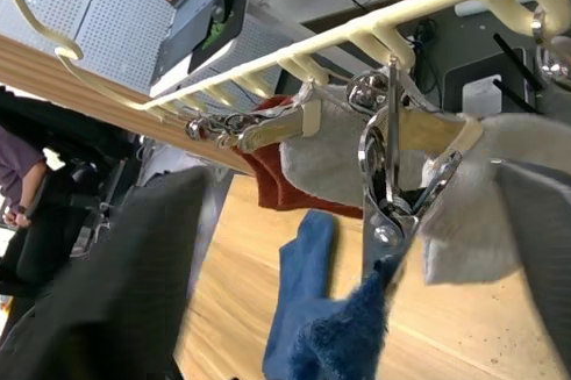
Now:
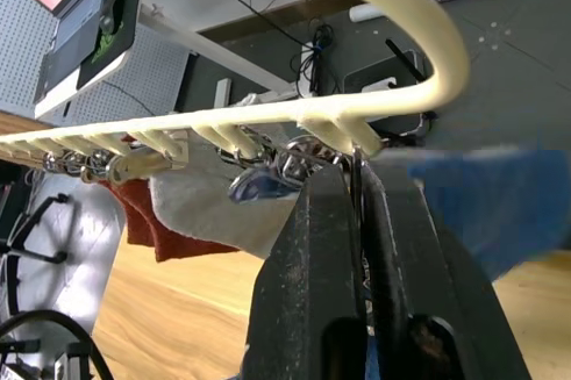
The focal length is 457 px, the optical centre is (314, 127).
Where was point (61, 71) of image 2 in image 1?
[174, 56]
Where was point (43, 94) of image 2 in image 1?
[158, 78]
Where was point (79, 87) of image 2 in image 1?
[190, 72]
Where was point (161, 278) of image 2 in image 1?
[256, 254]
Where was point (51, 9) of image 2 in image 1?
[169, 0]
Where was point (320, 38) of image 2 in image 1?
[422, 33]
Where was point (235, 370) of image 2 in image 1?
hidden
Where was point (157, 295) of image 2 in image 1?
[252, 269]
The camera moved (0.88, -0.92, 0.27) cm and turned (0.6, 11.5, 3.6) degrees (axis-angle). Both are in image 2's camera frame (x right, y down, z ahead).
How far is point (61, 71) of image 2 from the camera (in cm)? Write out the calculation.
In image 1: (174, 56)
Lens distortion: small
Without the rotation = (174, 56) rotated by (-0.6, -11.5, -3.6) degrees = (61, 68)
Disparity in y = 68 − 71 = -3 px, too small to triangulate
Estimated depth ≈ 121.9 cm
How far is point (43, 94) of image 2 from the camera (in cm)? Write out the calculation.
In image 1: (158, 78)
Lens distortion: small
Without the rotation = (158, 78) rotated by (-0.6, -11.5, -3.6) degrees = (44, 92)
Disparity in y = 92 − 94 = -2 px, too small to triangulate
Estimated depth ≈ 127.4 cm
